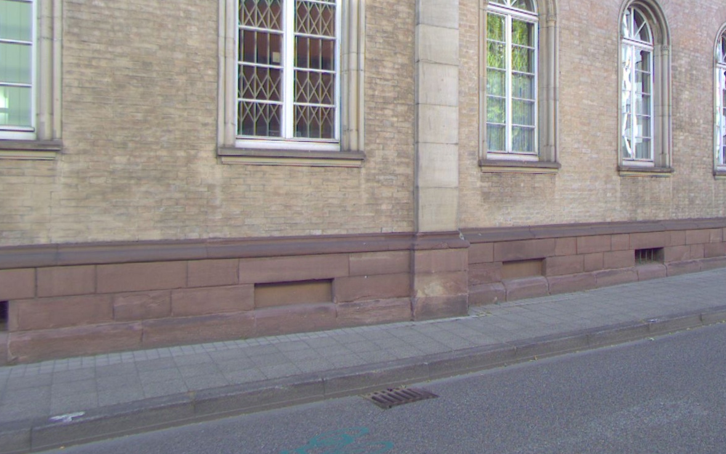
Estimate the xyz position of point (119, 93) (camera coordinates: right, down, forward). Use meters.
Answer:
(-2.22, -1.18, 5.72)

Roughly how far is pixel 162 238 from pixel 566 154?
567 centimetres

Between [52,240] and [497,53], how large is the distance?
589 cm

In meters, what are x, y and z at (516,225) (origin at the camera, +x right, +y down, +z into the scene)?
(2.10, -0.03, 8.17)

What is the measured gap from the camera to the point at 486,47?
27.5ft

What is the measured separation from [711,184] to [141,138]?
10.1m

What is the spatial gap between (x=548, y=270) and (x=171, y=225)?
16.9 feet

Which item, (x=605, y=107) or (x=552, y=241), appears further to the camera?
(x=605, y=107)

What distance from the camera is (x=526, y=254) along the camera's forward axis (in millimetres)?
8259

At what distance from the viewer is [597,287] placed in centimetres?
853

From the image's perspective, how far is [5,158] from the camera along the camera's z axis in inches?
213

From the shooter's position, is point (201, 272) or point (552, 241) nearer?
point (201, 272)

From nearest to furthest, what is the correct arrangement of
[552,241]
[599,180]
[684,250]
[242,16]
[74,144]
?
[74,144], [242,16], [552,241], [599,180], [684,250]

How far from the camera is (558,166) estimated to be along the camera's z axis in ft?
28.1

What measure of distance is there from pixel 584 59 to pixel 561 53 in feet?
1.60

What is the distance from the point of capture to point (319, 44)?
26.3 feet

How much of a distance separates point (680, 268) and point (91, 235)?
30.0ft

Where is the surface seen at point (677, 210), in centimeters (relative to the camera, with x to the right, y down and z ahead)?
(561, -26, 1035)

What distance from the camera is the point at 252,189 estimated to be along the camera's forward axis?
20.5 feet

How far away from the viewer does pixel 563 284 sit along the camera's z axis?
853 cm

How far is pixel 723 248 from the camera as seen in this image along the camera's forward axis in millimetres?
11254

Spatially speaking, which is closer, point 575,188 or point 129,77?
point 129,77

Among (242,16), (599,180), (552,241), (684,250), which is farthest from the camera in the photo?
(684,250)
